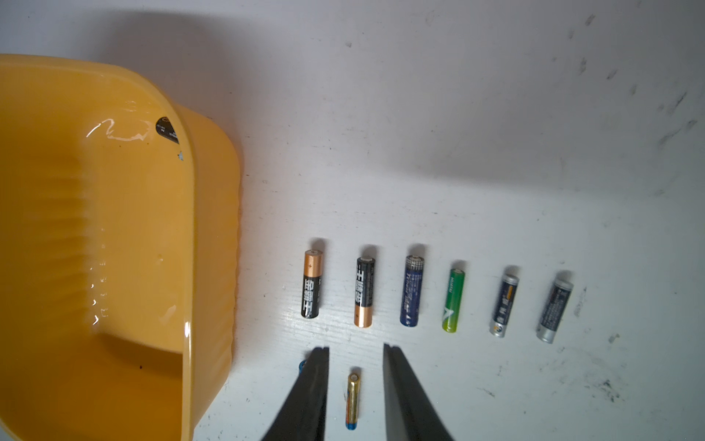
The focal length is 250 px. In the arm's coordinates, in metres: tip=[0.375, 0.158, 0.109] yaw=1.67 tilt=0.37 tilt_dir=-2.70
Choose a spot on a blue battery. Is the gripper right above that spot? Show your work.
Blue battery: pixel (415, 262)
Going straight down, the gripper lands at: (368, 280)
Error right in the image ≈ 0.033 m
Error up in the image ≈ 0.014 m
Image right, in the arm's axes = (cos(yaw), sin(yaw)) = (cos(1.67), sin(1.67)) = (-0.099, 0.995)
Image up, in the arm's axes = (-sin(yaw), cos(yaw)) = (-0.995, -0.099)
Move = error right × image right + error up × image up = 0.033 × (-0.099, 0.995) + 0.014 × (-0.995, -0.099) = (-0.017, 0.031) m
Target = tip + move = (0.375, 0.158) + (-0.017, 0.031) = (0.358, 0.189) m
Distance to move = √((-0.017)² + 0.031²) = 0.035 m
Lined up (within 0.02 m)? 0.035 ≥ 0.02, so no
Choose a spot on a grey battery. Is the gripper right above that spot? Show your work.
Grey battery: pixel (561, 290)
Going straight down, the gripper lands at: (368, 280)
Error right in the image ≈ 0.132 m
Error up in the image ≈ -0.001 m
Image right, in the arm's axes = (cos(yaw), sin(yaw)) = (cos(1.67), sin(1.67)) = (-0.099, 0.995)
Image up, in the arm's axes = (-sin(yaw), cos(yaw)) = (-0.995, -0.099)
Move = error right × image right + error up × image up = 0.132 × (-0.099, 0.995) + (-0.001) × (-0.995, -0.099) = (-0.012, 0.131) m
Target = tip + move = (0.375, 0.158) + (-0.012, 0.131) = (0.363, 0.289) m
Distance to move = √((-0.012)² + 0.131²) = 0.132 m
Lined up (within 0.02 m)? 0.132 ≥ 0.02, so no
